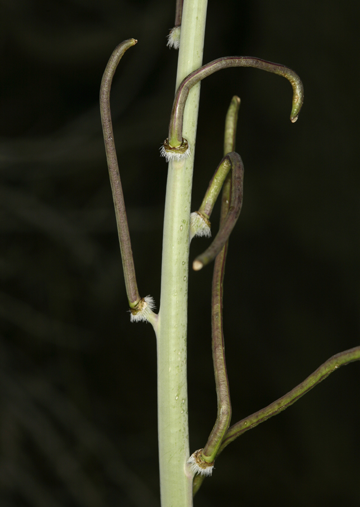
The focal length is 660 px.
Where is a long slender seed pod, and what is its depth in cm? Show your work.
Location: (218, 319)
Edge pixels: (195, 492), (235, 98)
Apparent span = sqrt((235 - 195)**2 + (492 - 98)**2) = 396 px
True span ~ 7.2 cm
Depth = focal length * true span / apparent span = 660 * 7.2 / 396 = 12.0 cm
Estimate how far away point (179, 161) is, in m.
0.12
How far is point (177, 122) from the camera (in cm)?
11.5
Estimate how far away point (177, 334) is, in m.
0.12
